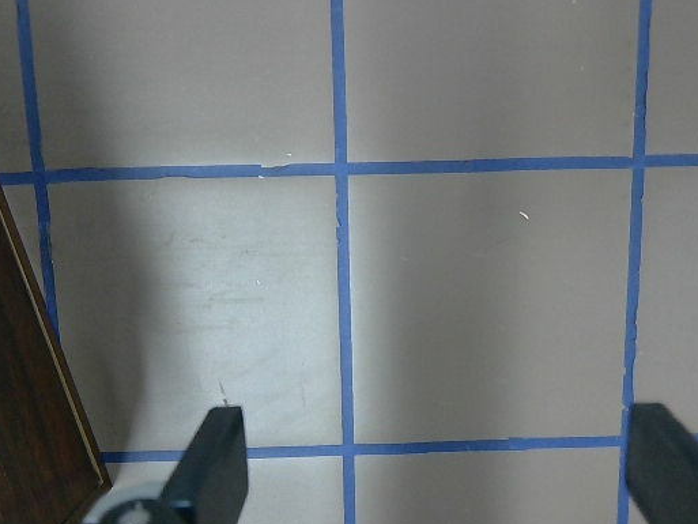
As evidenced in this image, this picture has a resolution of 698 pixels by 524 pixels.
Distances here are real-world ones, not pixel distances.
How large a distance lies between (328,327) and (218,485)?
40.0cm

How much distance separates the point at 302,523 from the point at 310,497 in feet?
0.082

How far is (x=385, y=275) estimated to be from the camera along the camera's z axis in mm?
517

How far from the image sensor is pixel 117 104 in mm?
505

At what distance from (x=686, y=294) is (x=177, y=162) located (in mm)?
427

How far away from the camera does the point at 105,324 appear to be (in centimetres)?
53.1

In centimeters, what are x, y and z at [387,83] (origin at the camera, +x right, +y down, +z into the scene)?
(3.0, -13.8, 49.5)

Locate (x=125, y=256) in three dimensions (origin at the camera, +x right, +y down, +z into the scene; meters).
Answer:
(-0.178, -0.004, 0.523)

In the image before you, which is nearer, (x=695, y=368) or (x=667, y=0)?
(x=667, y=0)

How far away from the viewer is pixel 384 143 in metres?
0.502

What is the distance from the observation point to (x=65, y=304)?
52.9 cm

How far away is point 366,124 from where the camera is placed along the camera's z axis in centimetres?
50.0

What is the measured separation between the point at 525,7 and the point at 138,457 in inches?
18.95

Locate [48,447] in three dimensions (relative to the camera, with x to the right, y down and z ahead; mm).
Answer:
(-220, 136, 480)

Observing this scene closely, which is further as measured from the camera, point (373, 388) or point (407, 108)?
point (373, 388)

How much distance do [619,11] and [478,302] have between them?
0.252 m

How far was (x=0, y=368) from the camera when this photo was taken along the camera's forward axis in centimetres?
45.4

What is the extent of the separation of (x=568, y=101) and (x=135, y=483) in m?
0.476

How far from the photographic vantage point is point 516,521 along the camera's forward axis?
0.546 m

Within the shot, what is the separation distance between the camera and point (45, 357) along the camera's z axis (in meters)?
0.507
